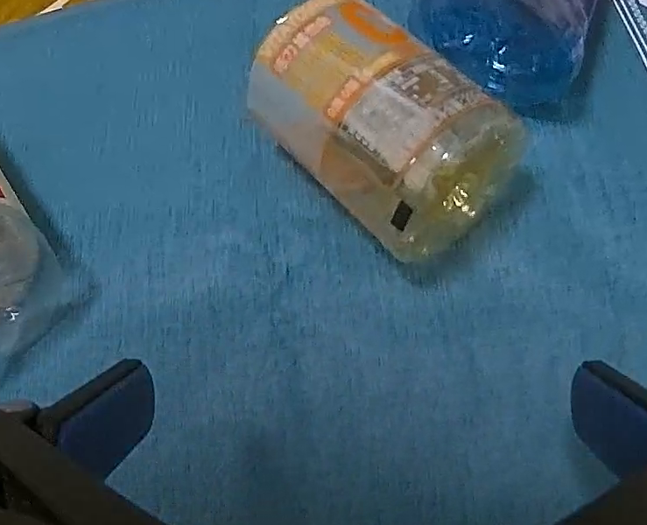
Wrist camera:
What is the depth value of point (436, 373)? Measure in centimeters.
21.5
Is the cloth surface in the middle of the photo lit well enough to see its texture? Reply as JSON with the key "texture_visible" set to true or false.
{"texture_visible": true}
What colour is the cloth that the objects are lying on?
The cloth is blue.
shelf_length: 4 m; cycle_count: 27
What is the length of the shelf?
The shelf is 4 m long.
If I'm looking through this camera, how far away is point (308, 398)? Measure in centimeters.
21.8
What's the camera depth reading for the teal mat @ (263, 340)? Measure in centimeters.
22.8
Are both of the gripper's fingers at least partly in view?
Yes, both are partly visible.
